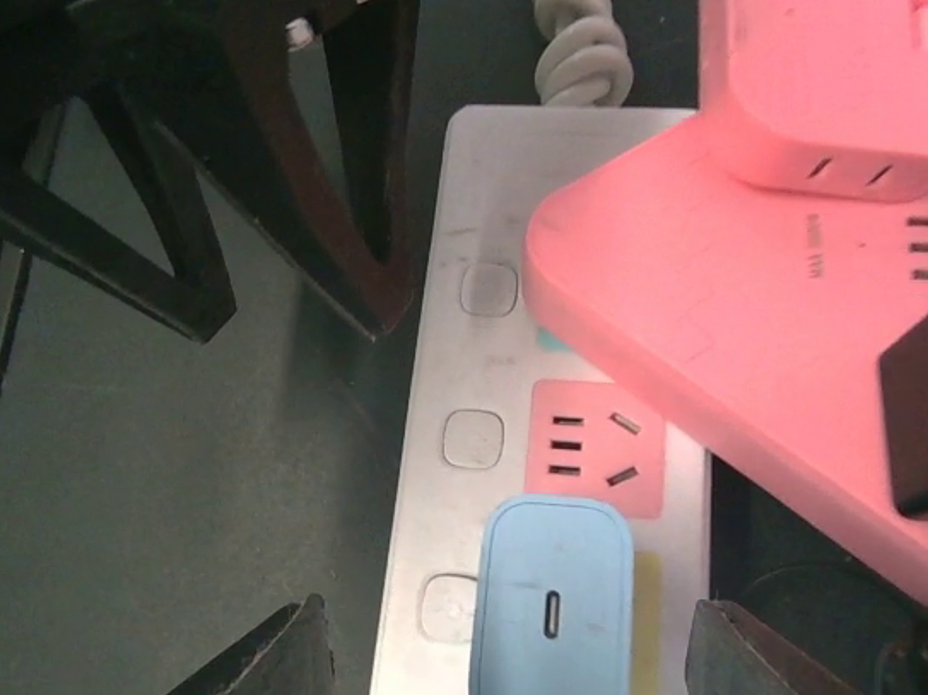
1. Does the gripper's current heading miss the socket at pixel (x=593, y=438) by a distance exceeding 1 cm? True or false?
True.
2. Looking from the pink adapter in the image, is the pale blue charger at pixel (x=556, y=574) up or down?
down
3. Where the socket is the reference, is the pink adapter right or left of it in the photo?
right
4. Horizontally, relative to the pale blue charger, is the pink adapter left or right in the picture?
right
5. Moving 1 cm along the pointing direction, do the gripper's fingertips undershoot the pale blue charger? True or false?
True.
